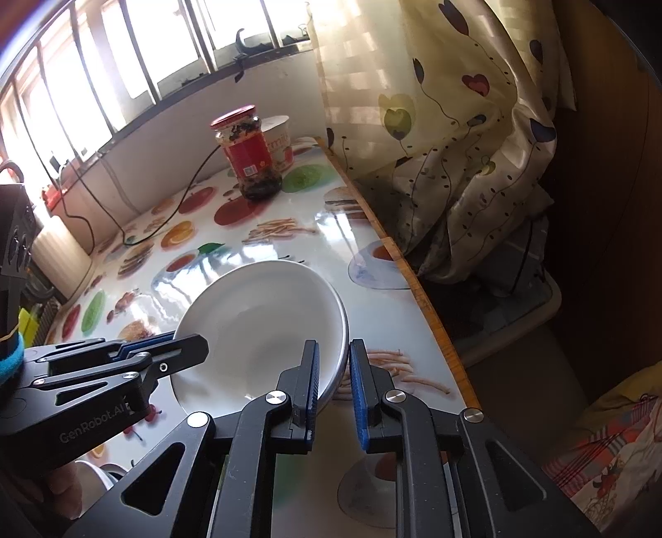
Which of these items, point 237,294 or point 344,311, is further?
point 237,294

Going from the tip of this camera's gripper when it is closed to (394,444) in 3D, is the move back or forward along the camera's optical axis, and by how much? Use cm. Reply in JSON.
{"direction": "back", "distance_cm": 6.4}

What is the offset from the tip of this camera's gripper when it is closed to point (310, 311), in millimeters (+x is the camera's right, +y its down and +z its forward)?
(-13, -19, 20)

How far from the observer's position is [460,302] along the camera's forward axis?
505 millimetres

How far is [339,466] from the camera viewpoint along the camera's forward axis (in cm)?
12.5

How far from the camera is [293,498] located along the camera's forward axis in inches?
4.53

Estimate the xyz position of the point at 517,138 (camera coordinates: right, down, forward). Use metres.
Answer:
(0.275, -0.209, 0.254)

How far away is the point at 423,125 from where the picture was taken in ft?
1.000

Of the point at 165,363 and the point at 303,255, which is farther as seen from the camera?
the point at 303,255

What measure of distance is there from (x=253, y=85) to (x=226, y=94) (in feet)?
0.186

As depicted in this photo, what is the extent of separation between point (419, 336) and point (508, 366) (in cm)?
58.6

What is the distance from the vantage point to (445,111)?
0.980ft

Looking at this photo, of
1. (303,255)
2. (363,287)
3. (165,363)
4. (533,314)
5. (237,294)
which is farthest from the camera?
(533,314)

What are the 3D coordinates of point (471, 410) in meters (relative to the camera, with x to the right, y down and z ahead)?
(0.046, 0.042, 0.066)

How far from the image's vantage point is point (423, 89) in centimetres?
29.0

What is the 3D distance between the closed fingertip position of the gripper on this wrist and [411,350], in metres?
0.064

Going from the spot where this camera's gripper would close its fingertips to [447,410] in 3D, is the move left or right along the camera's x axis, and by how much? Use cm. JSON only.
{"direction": "right", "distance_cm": 7.1}

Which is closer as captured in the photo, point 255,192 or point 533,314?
point 255,192

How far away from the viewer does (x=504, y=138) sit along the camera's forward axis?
0.289 m

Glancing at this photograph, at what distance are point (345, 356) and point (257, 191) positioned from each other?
11.69 inches

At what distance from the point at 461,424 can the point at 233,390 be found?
0.432 ft

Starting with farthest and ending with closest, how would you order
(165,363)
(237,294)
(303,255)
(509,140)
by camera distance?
(509,140) → (303,255) → (237,294) → (165,363)

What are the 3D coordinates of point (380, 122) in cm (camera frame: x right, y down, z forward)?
(7.6, -24.4, 33.3)

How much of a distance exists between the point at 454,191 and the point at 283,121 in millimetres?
293

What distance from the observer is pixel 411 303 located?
186 millimetres

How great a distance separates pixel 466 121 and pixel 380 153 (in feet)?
0.519

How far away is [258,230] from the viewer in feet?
0.978
